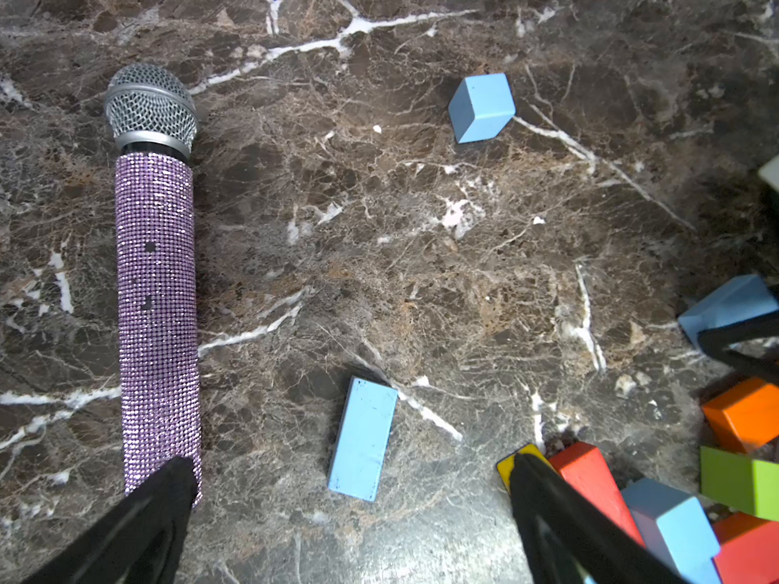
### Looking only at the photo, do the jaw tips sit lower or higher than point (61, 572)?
Higher

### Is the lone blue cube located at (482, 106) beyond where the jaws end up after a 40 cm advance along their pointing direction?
No

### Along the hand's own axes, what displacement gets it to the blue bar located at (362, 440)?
Right by 9 mm, then down by 77 mm, then forward by 71 mm

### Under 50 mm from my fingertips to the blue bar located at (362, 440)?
No

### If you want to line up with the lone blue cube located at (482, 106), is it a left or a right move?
Right

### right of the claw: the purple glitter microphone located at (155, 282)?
No

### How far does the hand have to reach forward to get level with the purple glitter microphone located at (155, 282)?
92 mm

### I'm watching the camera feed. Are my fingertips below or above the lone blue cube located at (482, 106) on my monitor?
Below

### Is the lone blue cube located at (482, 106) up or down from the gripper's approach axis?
Up

